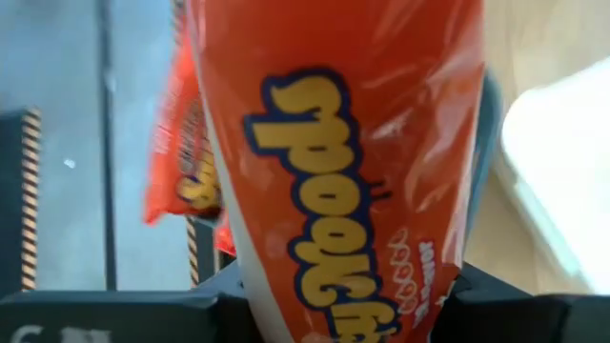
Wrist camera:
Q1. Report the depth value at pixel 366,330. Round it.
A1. 7cm.

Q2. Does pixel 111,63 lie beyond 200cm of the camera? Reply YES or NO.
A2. NO.

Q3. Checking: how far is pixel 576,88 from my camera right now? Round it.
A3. 22cm.

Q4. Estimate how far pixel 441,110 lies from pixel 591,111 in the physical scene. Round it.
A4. 24cm.

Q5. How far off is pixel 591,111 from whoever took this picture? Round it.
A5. 22cm.

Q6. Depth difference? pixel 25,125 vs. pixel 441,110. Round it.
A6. 163cm.

